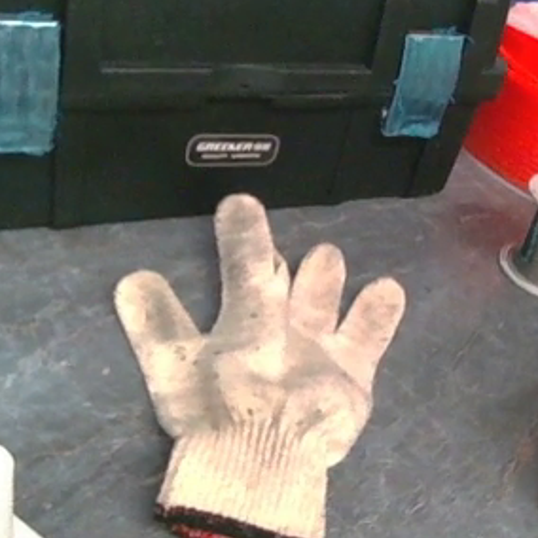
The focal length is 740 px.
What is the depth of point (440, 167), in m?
0.557
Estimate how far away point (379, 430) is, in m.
0.368
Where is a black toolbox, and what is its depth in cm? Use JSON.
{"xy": [33, 57], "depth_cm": 36.9}
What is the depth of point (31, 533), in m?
0.272
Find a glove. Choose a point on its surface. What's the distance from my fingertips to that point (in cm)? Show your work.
Where the fingertips would meet: pixel (342, 434), depth ≈ 9.5 cm
Glove: pixel (260, 398), depth ≈ 32.9 cm
Forward = object depth − fingertip depth = 32.9 − 9.5 = 23.4 cm
Right of the fingertips ≈ -3.5 cm
Down from the fingertips ≈ 6.6 cm
Distance = √(forward² + right² + down²) = √(23.4² + (-3.5)² + 6.6²) = 24.6 cm
